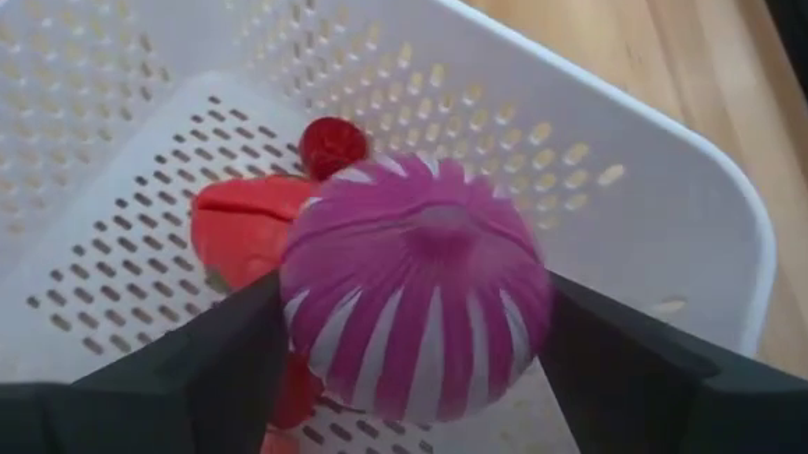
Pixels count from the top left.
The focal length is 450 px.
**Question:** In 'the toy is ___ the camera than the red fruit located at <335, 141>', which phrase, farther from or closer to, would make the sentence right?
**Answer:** closer to

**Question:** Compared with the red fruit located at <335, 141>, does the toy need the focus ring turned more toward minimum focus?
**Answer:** yes

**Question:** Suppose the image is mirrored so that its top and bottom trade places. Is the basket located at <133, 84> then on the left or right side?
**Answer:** left

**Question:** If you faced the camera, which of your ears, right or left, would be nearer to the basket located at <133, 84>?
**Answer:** right

